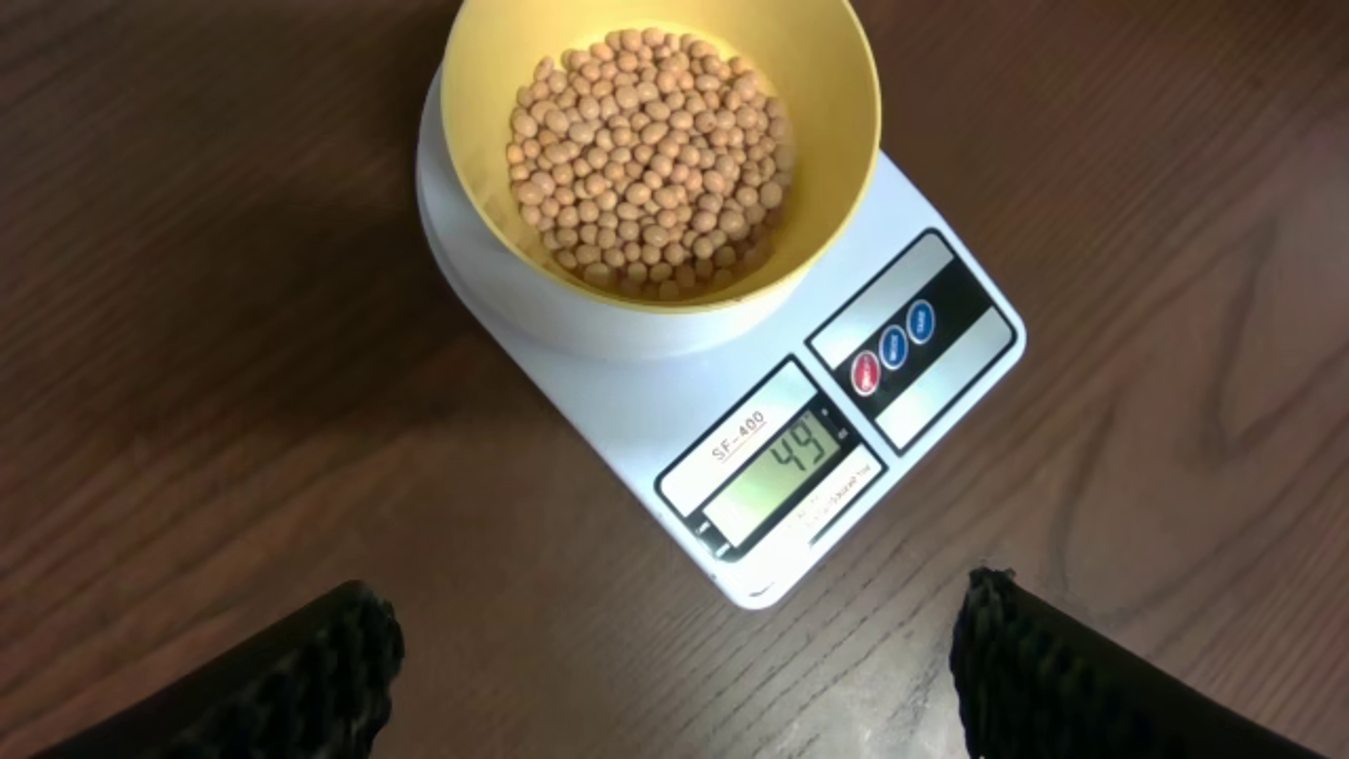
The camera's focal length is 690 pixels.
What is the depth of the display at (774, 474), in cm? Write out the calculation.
Physical size ≈ 5.2 cm
Edges: (718, 527), (824, 428)
Size in pixels = sqrt((824 - 718)^2 + (527 - 428)^2) = 145 px
Depth = focal length * physical size / size in pixels = 690 * 5.2 / 145 = 24.7 cm
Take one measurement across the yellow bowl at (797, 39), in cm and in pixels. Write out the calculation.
Physical size ≈ 11.5 cm
Edges: (452, 156), (875, 156)
Size in pixels = 875 - 452 = 423 px
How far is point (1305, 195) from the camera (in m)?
0.299
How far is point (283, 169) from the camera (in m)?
0.257
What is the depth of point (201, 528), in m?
0.239
